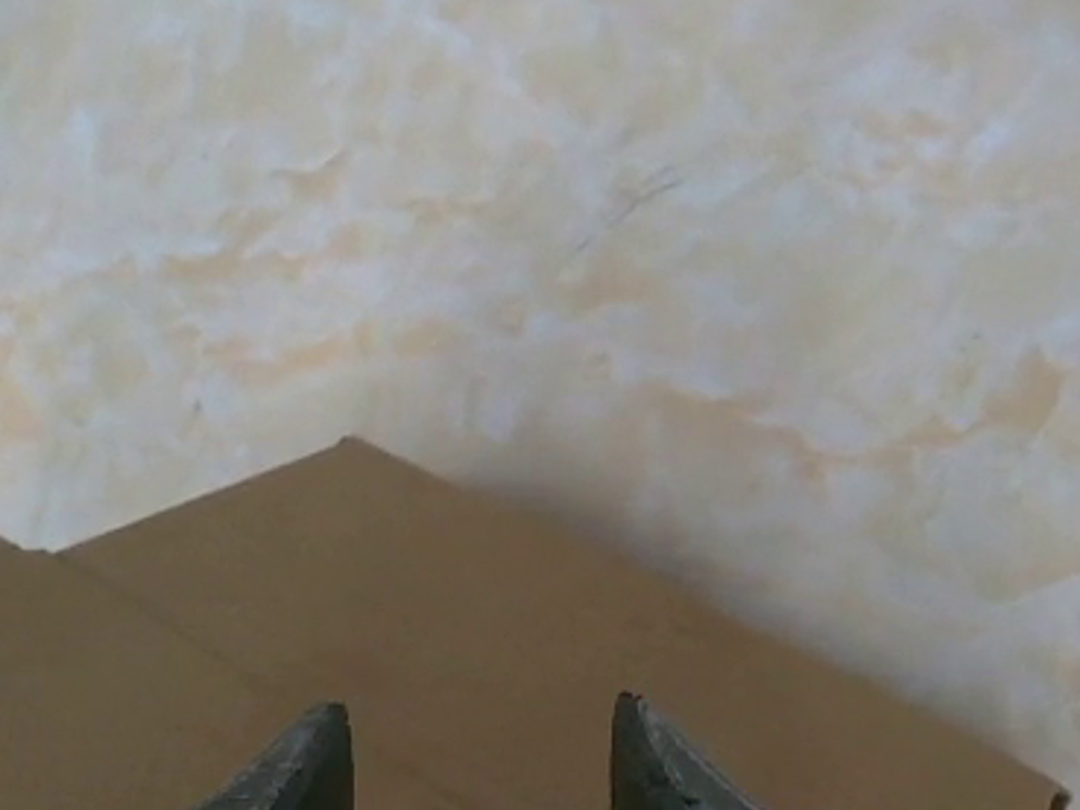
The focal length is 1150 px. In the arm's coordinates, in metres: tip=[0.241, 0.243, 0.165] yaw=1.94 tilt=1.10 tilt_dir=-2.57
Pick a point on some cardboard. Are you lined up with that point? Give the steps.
Cardboard: pixel (80, 691)
Going straight down, the gripper lands at: (705, 759)
Offset right in the picture ≈ -0.071 m
Offset up in the picture ≈ 0.006 m
Picture right, in the arm's axes = (cos(yaw), sin(yaw)) = (cos(1.94), sin(1.94)) = (-0.361, 0.933)
Picture up, in the arm's axes = (-sin(yaw), cos(yaw)) = (-0.933, -0.361)
Move = offset right · picture right + offset up · picture up = -0.071 · (-0.361, 0.933) + 0.006 · (-0.933, -0.361) = (0.020, -0.068) m
New position = tip + move = (0.241, 0.243) + (0.020, -0.068) = (0.261, 0.175) m
Length of the move = √(0.020² + (-0.068)²) = 0.071 m
Lined up (within 0.02 m)? 0.071 ≥ 0.02, so no
